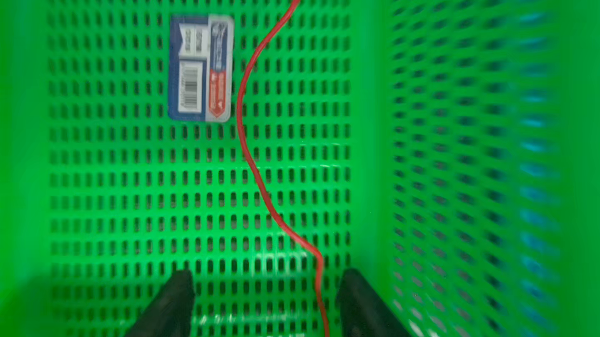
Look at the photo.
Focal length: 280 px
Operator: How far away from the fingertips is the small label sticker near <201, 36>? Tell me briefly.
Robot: Around 11.7 cm, I'd say.
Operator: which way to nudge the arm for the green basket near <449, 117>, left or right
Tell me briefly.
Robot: For the green basket, it's right.
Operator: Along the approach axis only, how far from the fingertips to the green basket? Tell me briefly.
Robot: About 4.1 cm, forward only.
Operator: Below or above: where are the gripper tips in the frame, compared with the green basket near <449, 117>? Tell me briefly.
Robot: In the frame, the gripper tips are below the green basket near <449, 117>.
